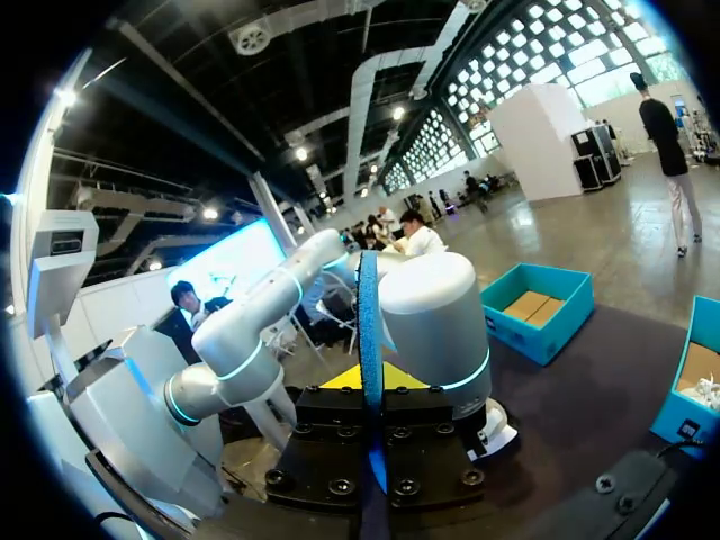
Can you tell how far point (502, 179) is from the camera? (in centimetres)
624.3 centimetres from the camera.
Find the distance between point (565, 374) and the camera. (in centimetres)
The depth is 44.6 centimetres.
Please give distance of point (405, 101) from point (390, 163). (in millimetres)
Roughly 2365 millimetres.
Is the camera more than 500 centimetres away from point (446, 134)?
yes
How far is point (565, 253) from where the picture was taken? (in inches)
It's roughly 90.1 inches from the lens.
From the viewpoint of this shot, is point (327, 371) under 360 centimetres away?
yes
